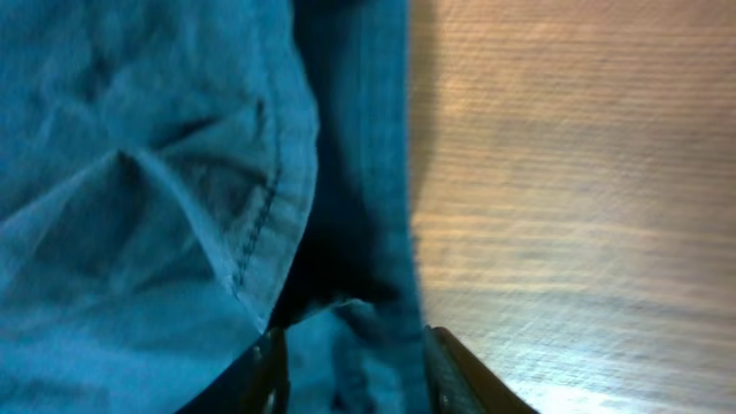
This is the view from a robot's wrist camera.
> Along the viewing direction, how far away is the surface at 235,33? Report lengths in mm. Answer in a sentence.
The surface at 235,33 has a depth from the camera of 108 millimeters.
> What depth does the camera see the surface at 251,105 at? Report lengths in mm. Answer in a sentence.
The camera is separated from the surface at 251,105 by 112 millimeters.
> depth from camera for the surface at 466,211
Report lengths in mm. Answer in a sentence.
By my estimate, the surface at 466,211 is 112 millimeters from the camera.
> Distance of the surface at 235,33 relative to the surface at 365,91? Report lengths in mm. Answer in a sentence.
The surface at 365,91 and the surface at 235,33 sit about 42 millimeters from each other.
